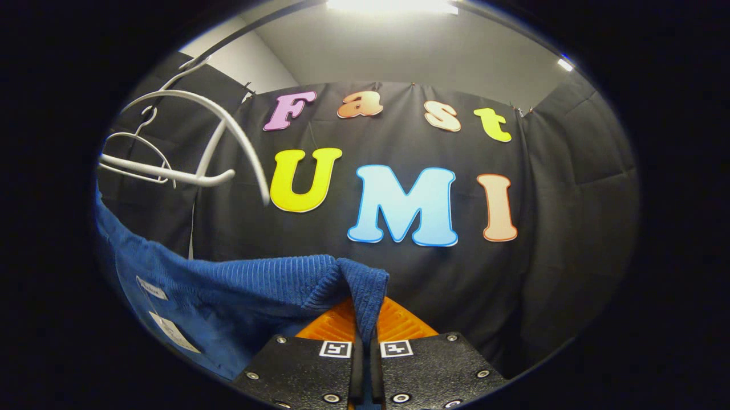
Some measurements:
### Quick check: how far is the blue garment @ 228,285 from the spot at pixel 231,228?
Around 70 centimeters, point to point.

### How much further away from here is the spot at pixel 463,141 than the blue garment @ 228,285?
52 centimeters farther.

### i need the depth for the spot at pixel 315,139
About 71 centimeters from the camera.

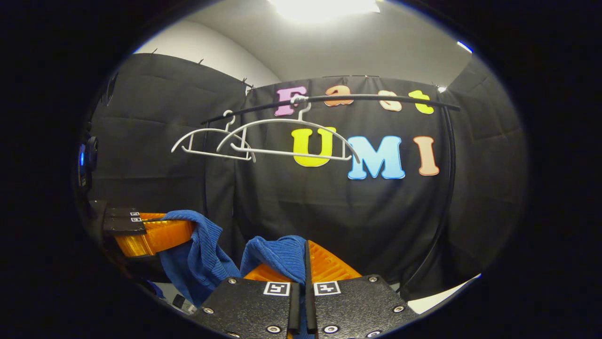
### Quick check: how far is the spot at pixel 257,203 from the spot at pixel 294,136?
Around 60 centimeters, point to point.

### How much further away from here is the spot at pixel 257,203 than the spot at pixel 274,276?
96 centimeters farther.

### i need the depth for the spot at pixel 210,180
About 89 centimeters from the camera.

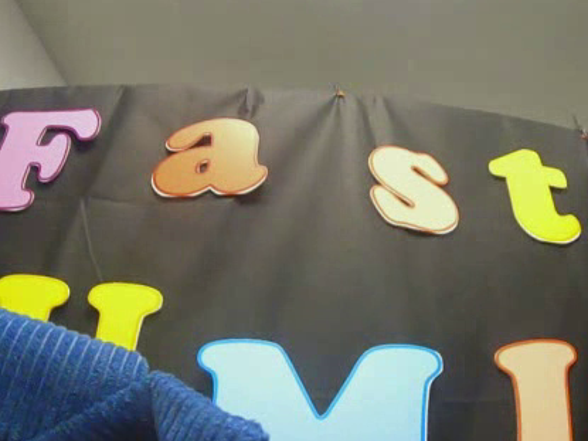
### Quick check: how far is the spot at pixel 353,77 from the spot at pixel 126,38?
Around 128 centimeters, point to point.

### How much further away from here is the spot at pixel 353,77 than the spot at pixel 444,223?
168 centimeters farther.

### i need the depth for the spot at pixel 126,38
About 224 centimeters from the camera.

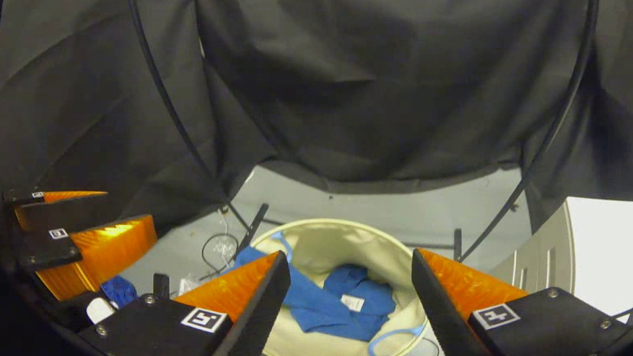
### Quick check: how far is the spot at pixel 384,165 from the grey floor @ 396,206?
Around 22 centimeters, point to point.

### How much further away from here is the grey floor @ 396,206 than the spot at pixel 425,123?
23 centimeters farther.

### i need the depth for the spot at pixel 220,257
About 113 centimeters from the camera.

